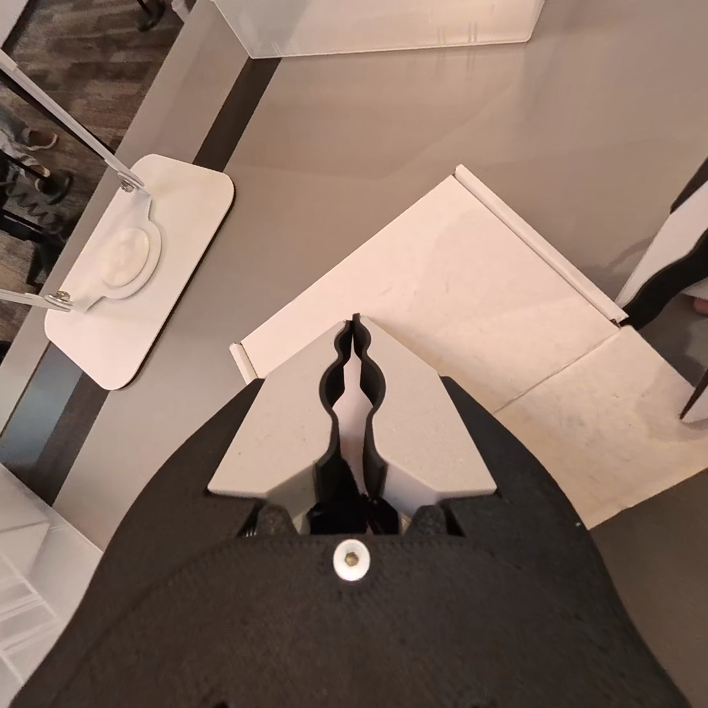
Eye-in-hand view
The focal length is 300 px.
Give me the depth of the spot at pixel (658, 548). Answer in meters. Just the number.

0.14

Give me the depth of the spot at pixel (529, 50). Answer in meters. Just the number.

0.21

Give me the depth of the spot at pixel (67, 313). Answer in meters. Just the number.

0.31

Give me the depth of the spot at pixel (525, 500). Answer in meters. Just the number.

0.06

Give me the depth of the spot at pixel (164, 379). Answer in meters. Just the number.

0.25

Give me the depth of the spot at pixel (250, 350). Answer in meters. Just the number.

0.17

